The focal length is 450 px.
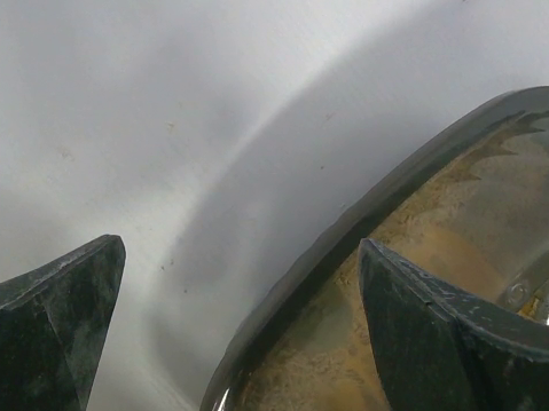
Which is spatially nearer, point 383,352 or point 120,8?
point 383,352

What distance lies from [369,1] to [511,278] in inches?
6.63

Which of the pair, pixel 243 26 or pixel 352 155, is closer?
pixel 243 26

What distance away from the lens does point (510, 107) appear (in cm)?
20.9

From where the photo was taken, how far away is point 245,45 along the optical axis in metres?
0.224

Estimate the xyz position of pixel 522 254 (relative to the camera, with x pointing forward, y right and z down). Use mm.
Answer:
(151, 82, 16)

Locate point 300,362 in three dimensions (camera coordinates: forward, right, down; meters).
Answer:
(0.171, 0.010, 0.059)

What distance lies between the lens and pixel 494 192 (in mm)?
175

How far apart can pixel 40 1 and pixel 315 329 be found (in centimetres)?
18.5

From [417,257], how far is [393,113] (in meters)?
0.108

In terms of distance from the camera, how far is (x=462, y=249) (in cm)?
16.5

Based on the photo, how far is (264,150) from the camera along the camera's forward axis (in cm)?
23.1

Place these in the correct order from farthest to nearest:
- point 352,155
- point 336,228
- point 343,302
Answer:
point 352,155, point 336,228, point 343,302

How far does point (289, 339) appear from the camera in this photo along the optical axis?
6.94 inches

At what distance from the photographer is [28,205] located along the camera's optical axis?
19.8cm

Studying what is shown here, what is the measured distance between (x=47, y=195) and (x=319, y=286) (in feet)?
0.421

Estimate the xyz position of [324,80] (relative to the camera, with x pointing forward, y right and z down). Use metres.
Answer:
(0.239, 0.027, -0.067)

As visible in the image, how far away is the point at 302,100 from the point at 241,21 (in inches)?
1.98

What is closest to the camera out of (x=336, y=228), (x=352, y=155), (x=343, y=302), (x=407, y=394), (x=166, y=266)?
(x=407, y=394)

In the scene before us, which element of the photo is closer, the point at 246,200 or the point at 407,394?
the point at 407,394

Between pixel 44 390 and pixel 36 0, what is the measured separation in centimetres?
17.3

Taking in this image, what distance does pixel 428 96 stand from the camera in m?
0.260

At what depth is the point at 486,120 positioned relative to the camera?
206mm
